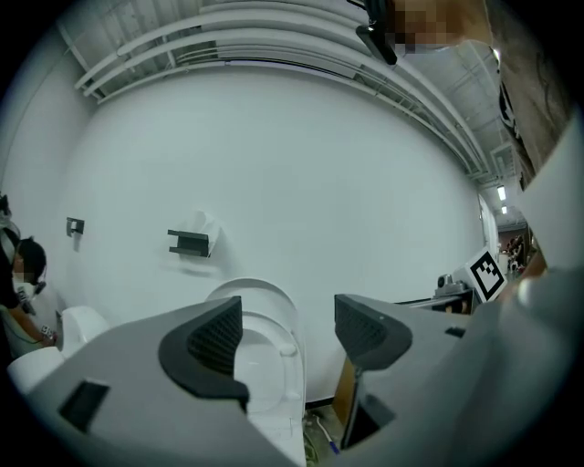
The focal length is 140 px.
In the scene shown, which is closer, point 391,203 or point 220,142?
point 220,142

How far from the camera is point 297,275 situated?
616 millimetres

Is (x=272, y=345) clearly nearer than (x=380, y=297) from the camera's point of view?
Yes

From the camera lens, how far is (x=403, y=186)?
0.827 meters

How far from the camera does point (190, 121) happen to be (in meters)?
0.616

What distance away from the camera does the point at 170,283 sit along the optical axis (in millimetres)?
504

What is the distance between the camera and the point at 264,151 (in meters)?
0.672

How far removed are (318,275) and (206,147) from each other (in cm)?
90.5

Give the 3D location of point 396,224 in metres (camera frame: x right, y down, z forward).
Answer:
(0.679, -0.042, 0.760)

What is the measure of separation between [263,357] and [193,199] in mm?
725

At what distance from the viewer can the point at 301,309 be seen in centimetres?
59.8

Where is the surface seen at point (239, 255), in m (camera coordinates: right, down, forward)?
(-0.229, 0.109, 0.583)

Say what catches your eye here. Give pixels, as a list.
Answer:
- upright seat [270,339]

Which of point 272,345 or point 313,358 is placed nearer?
point 272,345

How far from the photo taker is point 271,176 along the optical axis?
66.0cm

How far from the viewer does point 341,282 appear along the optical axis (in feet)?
2.124

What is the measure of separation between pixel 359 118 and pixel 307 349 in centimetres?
161.6

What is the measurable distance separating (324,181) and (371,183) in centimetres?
33.5
